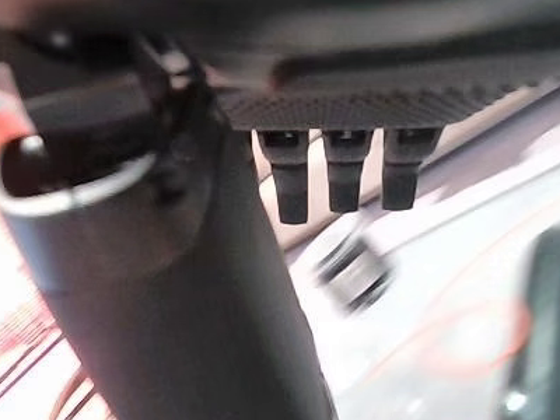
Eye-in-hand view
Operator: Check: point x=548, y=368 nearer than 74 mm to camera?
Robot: nope
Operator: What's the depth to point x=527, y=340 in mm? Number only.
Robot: 168
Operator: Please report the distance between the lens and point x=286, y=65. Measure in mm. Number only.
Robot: 57
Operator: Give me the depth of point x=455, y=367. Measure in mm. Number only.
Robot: 191
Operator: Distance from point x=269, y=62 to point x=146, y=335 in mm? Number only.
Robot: 43
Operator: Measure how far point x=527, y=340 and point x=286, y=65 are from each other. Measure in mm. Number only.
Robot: 169
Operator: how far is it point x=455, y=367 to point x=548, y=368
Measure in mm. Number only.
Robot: 47
